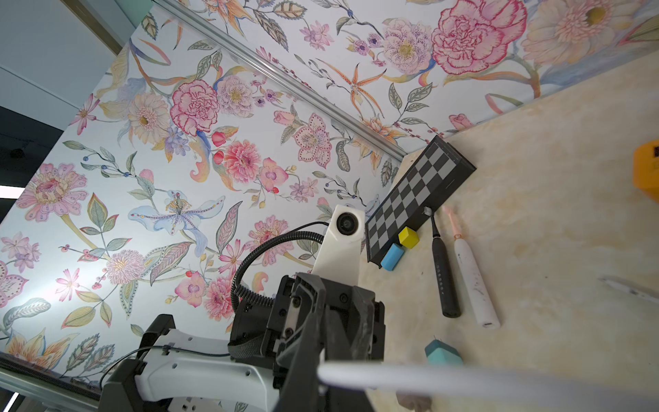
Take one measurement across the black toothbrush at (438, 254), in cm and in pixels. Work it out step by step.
Actual size: about 21.0 cm
Opposite edges: (428, 207), (453, 317)
Size in pixels = sqrt((453 - 428)^2 + (317 - 207)^2) = 113 px
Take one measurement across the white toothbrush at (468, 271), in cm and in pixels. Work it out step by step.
Actual size: about 21.2 cm
Opposite edges: (443, 206), (490, 327)
Size in pixels = sqrt((490 - 443)^2 + (327 - 206)^2) = 130 px
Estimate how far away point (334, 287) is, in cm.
19.8
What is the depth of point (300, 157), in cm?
79.9
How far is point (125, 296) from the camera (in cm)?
66.1
